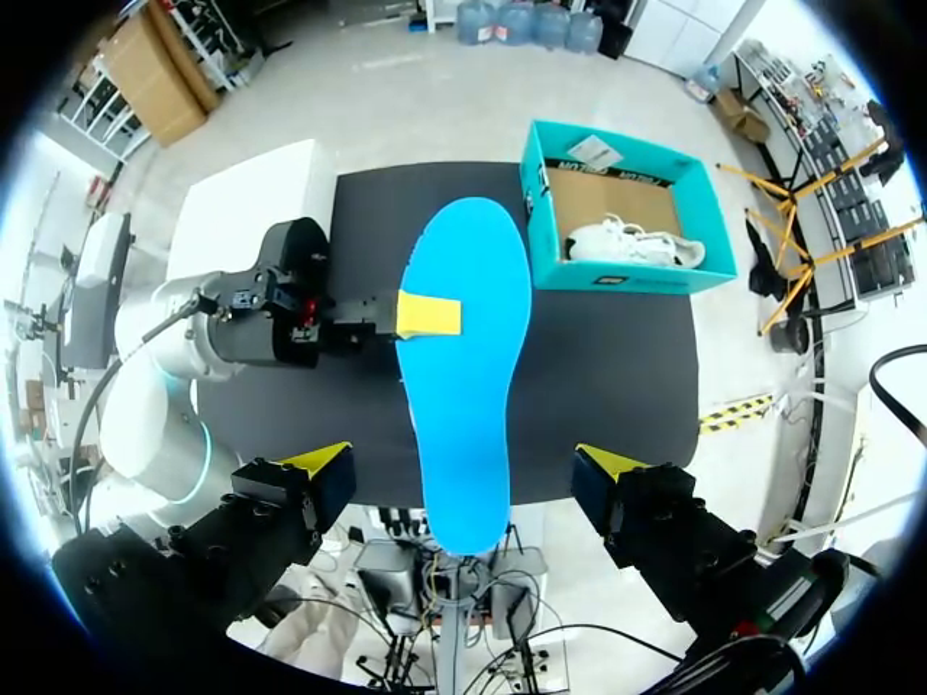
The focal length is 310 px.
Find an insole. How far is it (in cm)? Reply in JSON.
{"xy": [464, 378], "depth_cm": 19.3}
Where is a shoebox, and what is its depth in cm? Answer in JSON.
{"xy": [622, 209], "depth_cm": 57.3}
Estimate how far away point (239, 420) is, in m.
0.537
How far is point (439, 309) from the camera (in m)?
0.186
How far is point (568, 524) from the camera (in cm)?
121.6
